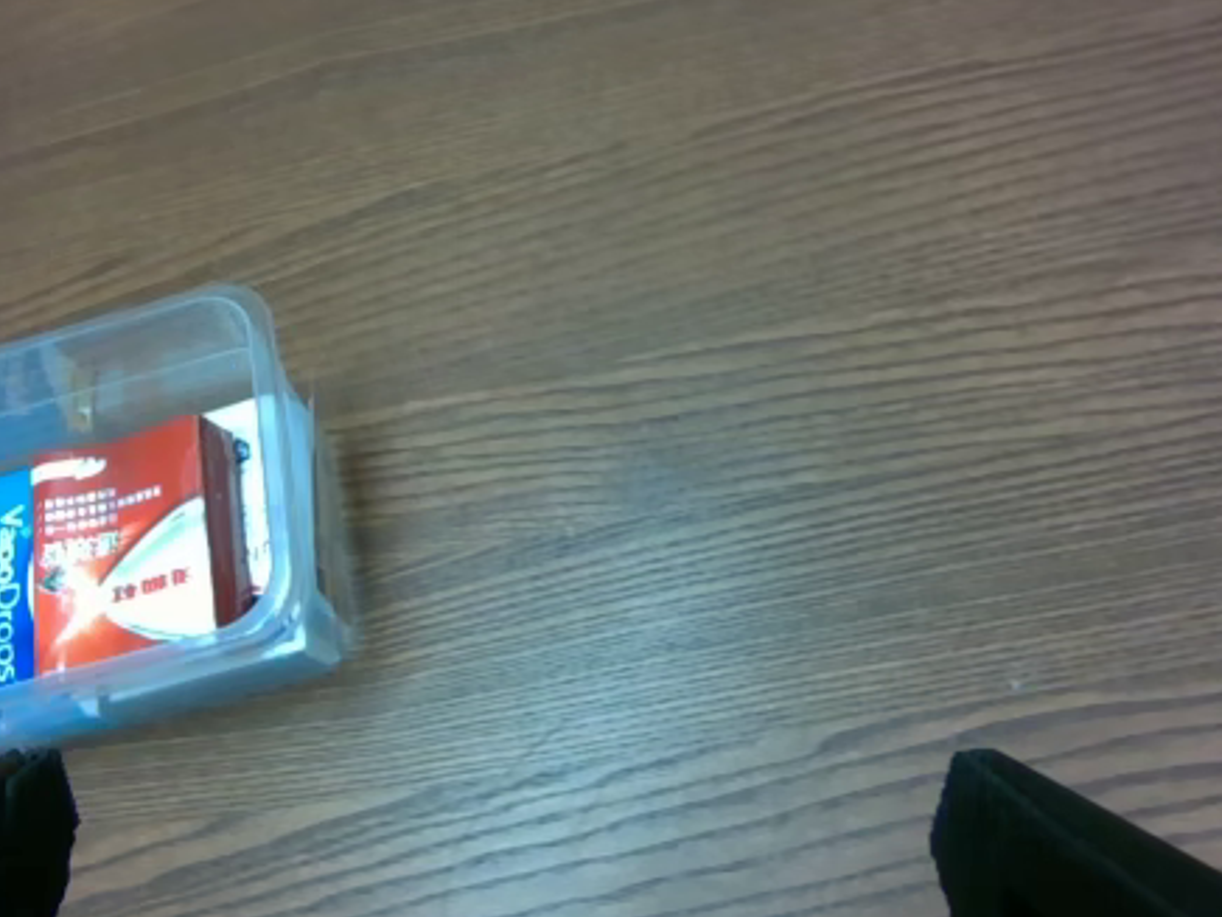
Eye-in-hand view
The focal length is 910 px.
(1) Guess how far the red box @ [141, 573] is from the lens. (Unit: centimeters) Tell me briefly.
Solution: About 31.9 cm.
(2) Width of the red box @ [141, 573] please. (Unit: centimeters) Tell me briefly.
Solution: Maybe 7.6 cm.
